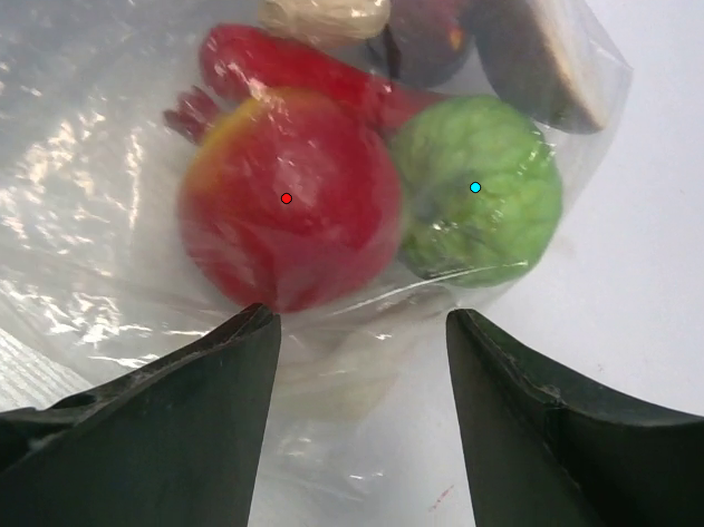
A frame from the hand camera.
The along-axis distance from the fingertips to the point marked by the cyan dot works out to 1.8 inches.
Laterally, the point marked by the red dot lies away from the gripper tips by 0.8 inches left.
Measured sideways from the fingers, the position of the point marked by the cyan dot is 1.6 inches right.
